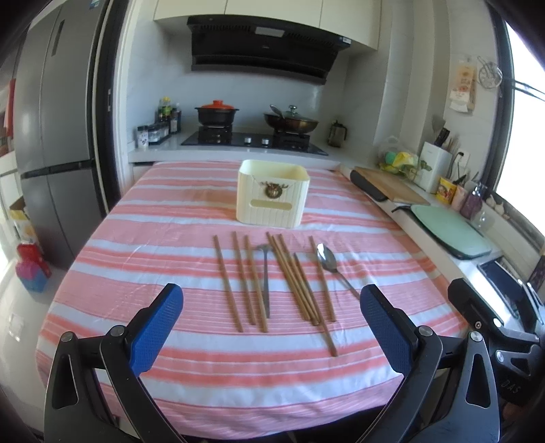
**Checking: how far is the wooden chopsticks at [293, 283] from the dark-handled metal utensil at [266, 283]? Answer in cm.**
Estimated: 4.8 cm.

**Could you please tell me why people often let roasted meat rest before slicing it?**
Resting helps the meat keep more of its juices when it is cut.

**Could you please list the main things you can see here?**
There are chopsticks, spoon-like utensils, a cream basket, a striped cloth, pots on a stove, a range hood and a fridge.

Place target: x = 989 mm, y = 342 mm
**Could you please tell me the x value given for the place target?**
989 mm

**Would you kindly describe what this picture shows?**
A kitchen is seen from behind a gripper's dark fingers, with slim sticks and utensils laid out on a striped cloth in front of a pale basket.

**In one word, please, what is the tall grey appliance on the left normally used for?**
Refrigeration

